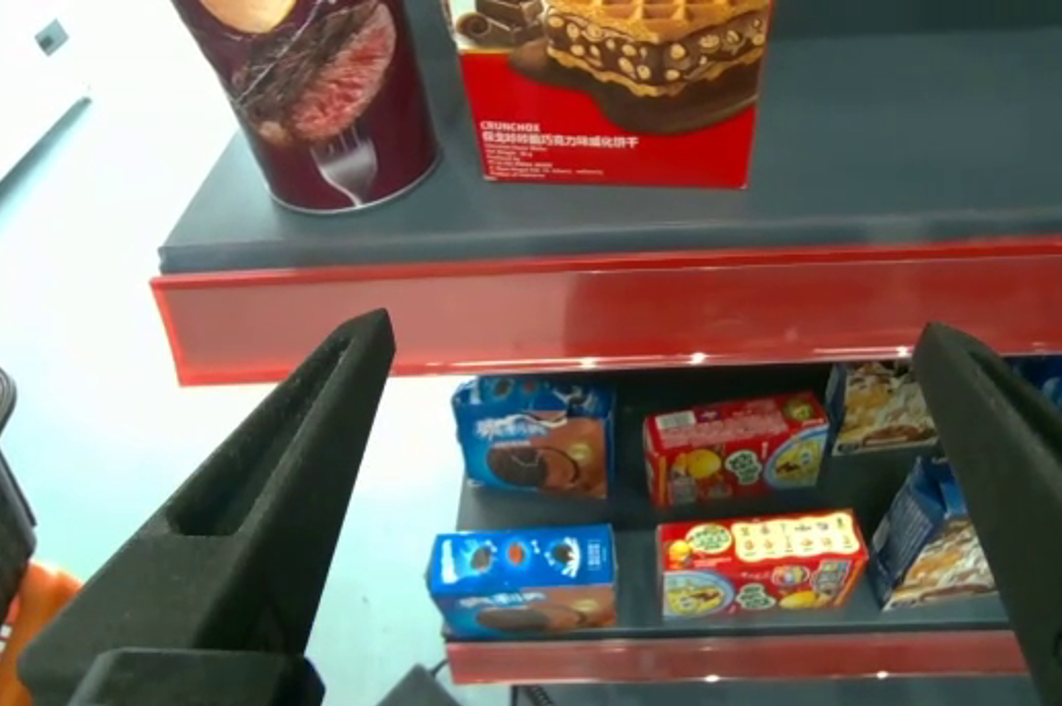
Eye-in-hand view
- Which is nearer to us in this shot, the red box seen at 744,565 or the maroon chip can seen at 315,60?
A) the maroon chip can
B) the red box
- A
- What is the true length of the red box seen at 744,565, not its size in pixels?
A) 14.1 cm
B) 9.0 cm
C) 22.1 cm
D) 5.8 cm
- A
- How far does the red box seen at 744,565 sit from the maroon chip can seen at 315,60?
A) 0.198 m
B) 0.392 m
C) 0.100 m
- B
